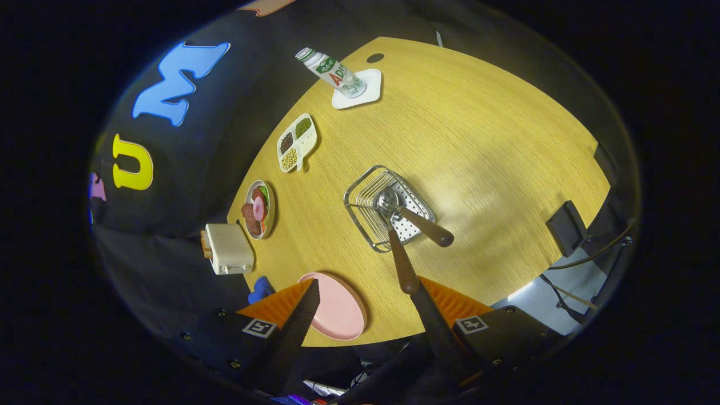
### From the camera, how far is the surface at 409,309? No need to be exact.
261 mm

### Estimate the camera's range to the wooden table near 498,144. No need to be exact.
224 mm

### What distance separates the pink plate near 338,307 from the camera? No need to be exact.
339 mm

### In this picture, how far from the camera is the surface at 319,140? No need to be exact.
449 mm

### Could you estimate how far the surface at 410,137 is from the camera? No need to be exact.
315 mm

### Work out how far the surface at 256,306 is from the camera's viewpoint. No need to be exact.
86 mm

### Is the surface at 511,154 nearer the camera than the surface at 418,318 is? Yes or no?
yes

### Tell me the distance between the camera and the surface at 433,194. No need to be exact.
278 mm

